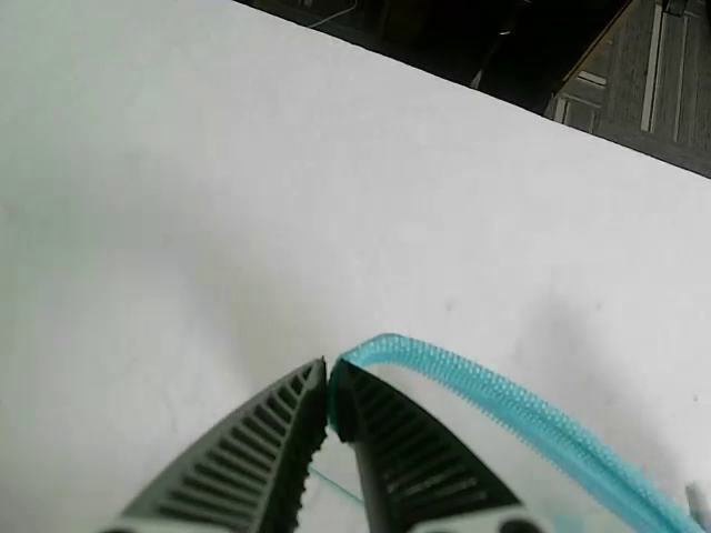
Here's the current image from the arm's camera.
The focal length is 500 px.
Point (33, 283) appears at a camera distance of 0.295 m.
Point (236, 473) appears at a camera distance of 0.087 m.
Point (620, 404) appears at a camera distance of 0.309 m.
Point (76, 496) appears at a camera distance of 0.264 m.
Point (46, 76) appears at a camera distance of 0.335 m.
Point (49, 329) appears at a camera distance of 0.288 m.
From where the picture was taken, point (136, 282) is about 0.301 m away.
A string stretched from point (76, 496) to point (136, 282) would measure 0.119 m.
